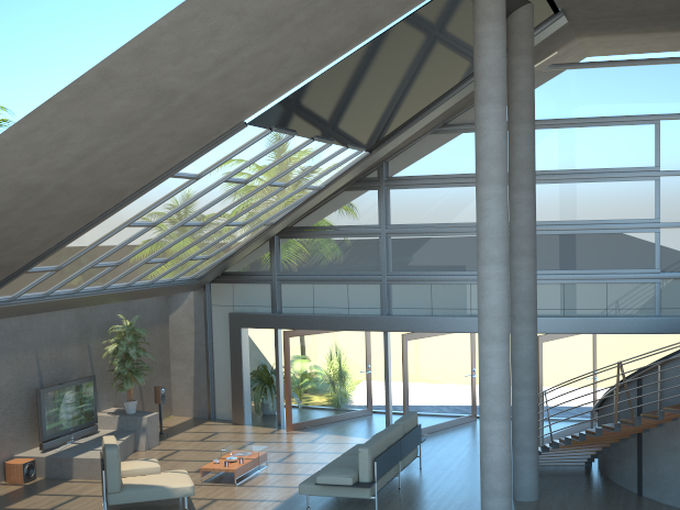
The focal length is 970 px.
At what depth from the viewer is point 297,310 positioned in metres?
19.3

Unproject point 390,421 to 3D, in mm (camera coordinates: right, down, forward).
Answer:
(963, 3179, 18453)

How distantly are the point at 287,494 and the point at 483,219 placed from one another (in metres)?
5.64

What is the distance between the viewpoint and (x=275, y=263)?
1946 cm

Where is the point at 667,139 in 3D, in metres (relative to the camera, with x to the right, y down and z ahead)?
(5.66, -2.01, 16.64)

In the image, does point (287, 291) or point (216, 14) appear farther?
point (287, 291)

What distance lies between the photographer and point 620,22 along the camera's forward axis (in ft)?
51.2

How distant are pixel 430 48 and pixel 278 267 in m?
7.50

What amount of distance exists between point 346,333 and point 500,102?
953 cm

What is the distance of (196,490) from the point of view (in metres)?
14.8

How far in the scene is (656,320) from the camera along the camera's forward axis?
1649cm

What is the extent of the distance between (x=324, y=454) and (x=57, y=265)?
5.79 metres

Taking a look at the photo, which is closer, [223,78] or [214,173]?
[223,78]

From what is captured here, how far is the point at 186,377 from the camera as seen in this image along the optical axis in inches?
820

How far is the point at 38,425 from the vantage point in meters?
16.2

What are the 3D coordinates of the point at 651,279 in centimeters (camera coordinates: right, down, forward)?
(546, 43, 1675)

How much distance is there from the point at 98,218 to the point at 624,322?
9.04m

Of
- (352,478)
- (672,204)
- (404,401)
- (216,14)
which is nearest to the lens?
(216,14)

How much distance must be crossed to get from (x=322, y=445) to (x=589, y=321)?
5.29 metres

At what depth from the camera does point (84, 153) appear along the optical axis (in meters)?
10.6

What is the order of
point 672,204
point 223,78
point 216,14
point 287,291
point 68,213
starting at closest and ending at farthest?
point 216,14 < point 223,78 < point 68,213 < point 672,204 < point 287,291

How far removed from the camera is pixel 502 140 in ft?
36.8

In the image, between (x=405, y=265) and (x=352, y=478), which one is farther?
(x=405, y=265)
